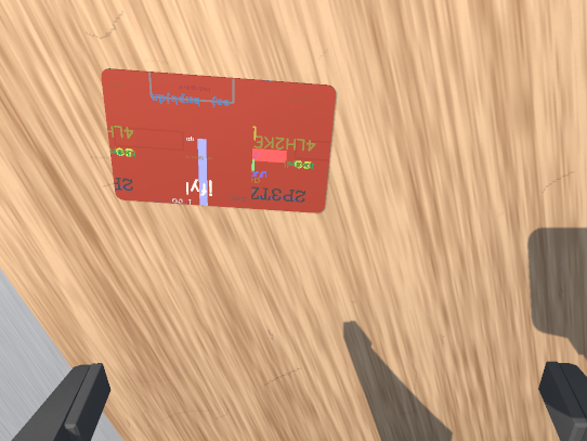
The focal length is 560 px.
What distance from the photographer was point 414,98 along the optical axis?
207 millimetres

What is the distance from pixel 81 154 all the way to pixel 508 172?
17.0 centimetres

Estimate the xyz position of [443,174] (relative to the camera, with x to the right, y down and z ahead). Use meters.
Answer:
(0.060, -0.018, 0.222)

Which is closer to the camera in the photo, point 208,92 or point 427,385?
point 208,92

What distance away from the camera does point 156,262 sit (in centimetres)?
24.8

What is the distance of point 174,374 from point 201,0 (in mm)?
181

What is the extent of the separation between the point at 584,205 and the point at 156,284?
0.617 ft

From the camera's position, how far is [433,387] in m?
0.283

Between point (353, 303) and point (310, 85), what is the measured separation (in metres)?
0.105

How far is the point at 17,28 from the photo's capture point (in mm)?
199

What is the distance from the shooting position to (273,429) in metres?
0.303

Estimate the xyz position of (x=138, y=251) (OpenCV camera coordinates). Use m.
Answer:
(-0.068, 0.014, 0.245)

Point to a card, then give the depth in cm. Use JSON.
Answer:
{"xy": [219, 140], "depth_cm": 21.7}

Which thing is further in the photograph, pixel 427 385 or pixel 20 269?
pixel 427 385

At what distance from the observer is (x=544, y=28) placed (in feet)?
0.632

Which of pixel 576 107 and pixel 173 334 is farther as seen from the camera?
pixel 173 334

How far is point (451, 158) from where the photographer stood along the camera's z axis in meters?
0.219

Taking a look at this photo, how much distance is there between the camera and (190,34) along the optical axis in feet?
0.649
